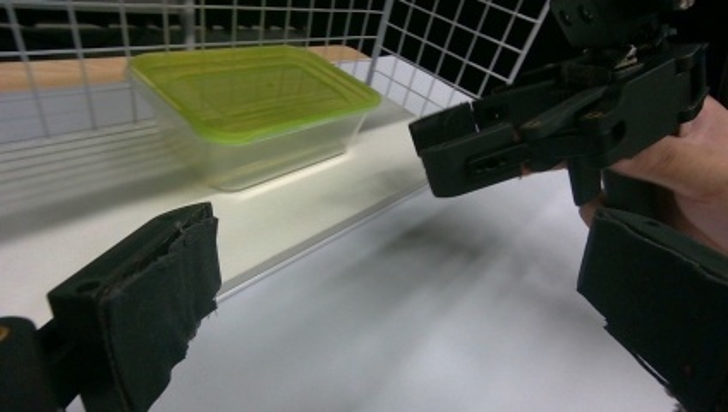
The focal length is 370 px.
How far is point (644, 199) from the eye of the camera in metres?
0.193

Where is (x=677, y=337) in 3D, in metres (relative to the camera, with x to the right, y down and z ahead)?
(0.057, 0.024, 0.068)

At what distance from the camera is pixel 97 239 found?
0.614 ft

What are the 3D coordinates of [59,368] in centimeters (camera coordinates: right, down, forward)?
(-4.4, 2.3, 5.3)

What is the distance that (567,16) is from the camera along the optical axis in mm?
196

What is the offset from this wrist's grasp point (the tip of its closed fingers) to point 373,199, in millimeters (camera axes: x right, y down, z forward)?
(-3, -12, 160)

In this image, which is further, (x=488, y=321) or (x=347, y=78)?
(x=347, y=78)

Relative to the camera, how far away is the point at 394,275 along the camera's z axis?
242 millimetres

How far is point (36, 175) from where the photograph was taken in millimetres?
208

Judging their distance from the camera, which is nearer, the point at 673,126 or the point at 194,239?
the point at 194,239

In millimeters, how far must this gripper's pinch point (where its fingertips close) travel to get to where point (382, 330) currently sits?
112

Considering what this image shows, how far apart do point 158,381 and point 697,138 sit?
0.219m

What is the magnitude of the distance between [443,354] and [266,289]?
0.344 feet

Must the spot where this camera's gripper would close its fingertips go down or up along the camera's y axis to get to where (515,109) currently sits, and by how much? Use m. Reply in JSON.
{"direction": "up", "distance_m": 0.064}

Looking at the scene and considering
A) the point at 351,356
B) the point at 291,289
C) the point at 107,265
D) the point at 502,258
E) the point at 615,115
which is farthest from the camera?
the point at 502,258

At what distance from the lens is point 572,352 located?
0.755 ft

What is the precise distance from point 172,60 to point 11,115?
0.117m

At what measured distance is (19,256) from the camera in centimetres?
17.0

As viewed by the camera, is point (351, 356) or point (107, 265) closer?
point (107, 265)

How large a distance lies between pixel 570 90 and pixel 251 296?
0.669 feet

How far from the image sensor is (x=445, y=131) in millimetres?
232

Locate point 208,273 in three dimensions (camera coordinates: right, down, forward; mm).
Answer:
(-35, 15, 83)

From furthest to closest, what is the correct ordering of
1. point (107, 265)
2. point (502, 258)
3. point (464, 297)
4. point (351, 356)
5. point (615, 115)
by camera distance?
point (502, 258), point (464, 297), point (351, 356), point (615, 115), point (107, 265)

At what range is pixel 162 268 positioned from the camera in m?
0.066

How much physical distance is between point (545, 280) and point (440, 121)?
146 millimetres

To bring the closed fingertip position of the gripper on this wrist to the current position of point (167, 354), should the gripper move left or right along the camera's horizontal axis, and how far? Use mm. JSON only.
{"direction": "left", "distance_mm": 46}

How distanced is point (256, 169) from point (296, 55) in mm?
128
